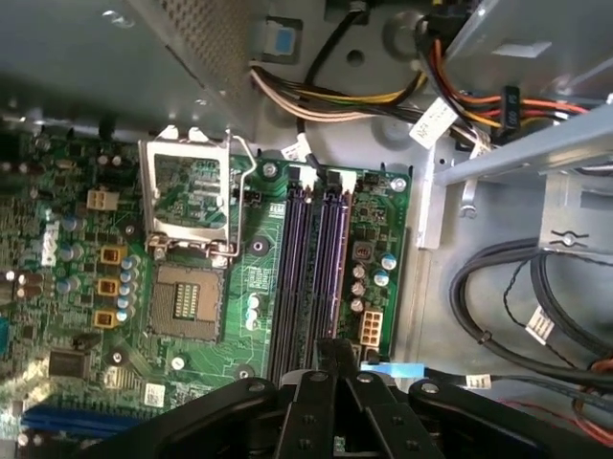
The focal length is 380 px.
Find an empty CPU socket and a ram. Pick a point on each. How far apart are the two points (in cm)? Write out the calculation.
Empty CPU socket: at (190, 298), depth ≈ 21.7 cm
Ram: at (336, 260), depth ≈ 19.9 cm
Offset in the image plane ≈ 8.6 cm
Depth offset = 21.7 - 19.9 = 1.8 cm
Total distance = sqrt(offset in the image plane^2 + depth offset^2) = sqrt(8.6^2 + 1.8^2) = 8.8 cm
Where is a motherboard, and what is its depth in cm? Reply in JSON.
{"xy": [76, 316], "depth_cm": 22.1}
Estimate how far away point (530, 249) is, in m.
0.207
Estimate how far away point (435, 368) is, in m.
0.231
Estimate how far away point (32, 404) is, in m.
0.223
